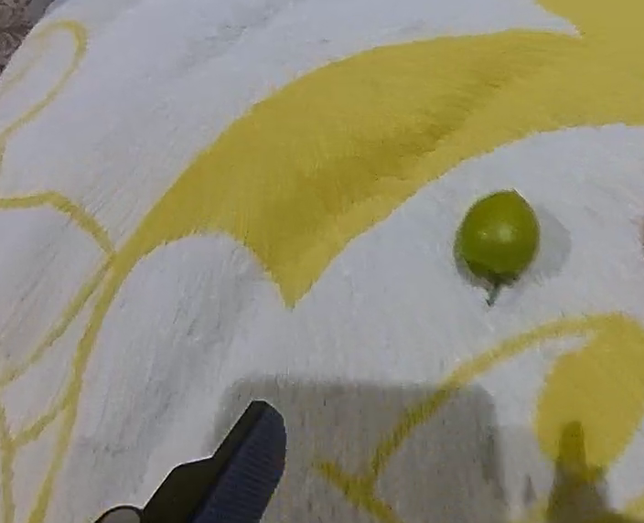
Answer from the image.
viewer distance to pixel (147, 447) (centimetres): 19.3
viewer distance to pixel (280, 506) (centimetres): 17.5
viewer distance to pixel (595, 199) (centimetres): 19.1
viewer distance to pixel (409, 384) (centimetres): 18.1
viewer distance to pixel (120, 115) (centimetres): 26.2
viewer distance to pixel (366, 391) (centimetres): 18.3
